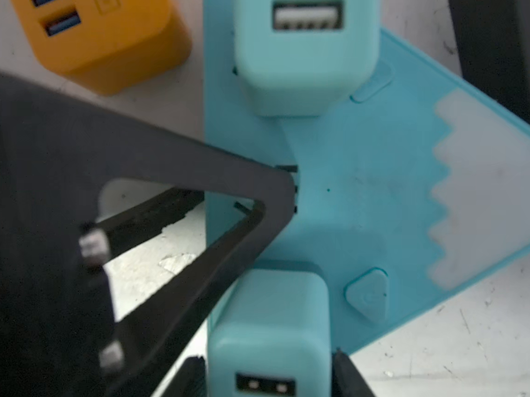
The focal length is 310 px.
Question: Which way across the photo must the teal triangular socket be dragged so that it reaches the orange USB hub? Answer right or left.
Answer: left

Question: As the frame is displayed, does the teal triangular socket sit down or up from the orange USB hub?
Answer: down

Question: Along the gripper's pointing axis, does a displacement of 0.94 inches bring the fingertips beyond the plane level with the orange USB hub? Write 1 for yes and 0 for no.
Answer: 0

